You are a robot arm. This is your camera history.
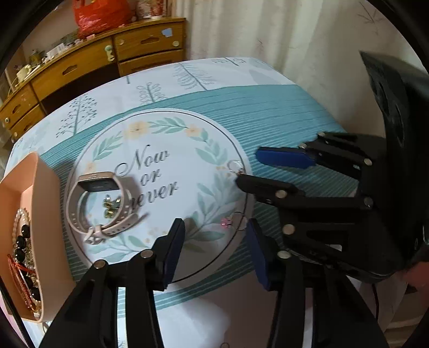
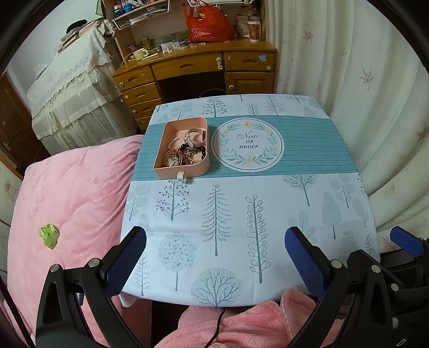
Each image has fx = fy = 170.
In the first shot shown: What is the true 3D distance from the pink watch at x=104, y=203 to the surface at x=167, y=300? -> Somewhere around 9 centimetres.
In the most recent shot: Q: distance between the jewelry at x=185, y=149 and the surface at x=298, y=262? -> Approximately 40 centimetres.
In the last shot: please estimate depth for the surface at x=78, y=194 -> It's 59 centimetres away.
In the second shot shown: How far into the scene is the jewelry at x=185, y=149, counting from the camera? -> Looks like 43 centimetres.
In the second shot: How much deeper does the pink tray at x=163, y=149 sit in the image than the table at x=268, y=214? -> Roughly 10 centimetres farther from the camera.
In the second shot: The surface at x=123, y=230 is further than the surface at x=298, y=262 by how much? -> The surface at x=123, y=230 is farther by 27 centimetres.
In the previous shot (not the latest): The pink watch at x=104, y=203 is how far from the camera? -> That's 11 centimetres.
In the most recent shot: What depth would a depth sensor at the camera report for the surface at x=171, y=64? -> Depth: 87 centimetres.
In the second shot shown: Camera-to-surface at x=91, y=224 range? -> The camera is 51 centimetres from the surface at x=91, y=224.
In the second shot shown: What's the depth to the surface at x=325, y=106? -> I'd say 52 centimetres.
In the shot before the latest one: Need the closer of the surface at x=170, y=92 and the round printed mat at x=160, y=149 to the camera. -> The round printed mat at x=160, y=149 is closer.
